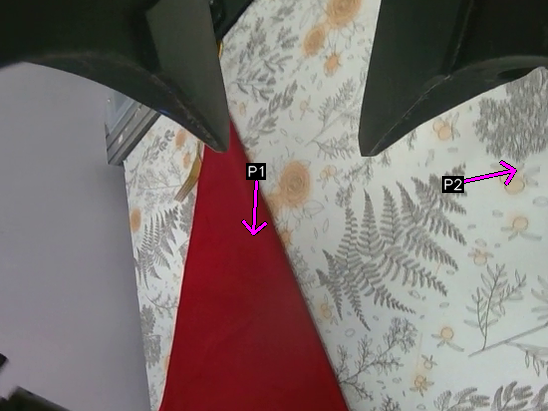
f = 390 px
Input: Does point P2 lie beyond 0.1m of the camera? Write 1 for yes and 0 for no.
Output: 1
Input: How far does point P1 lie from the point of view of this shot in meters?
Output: About 0.420m
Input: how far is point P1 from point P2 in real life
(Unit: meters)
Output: About 0.257m
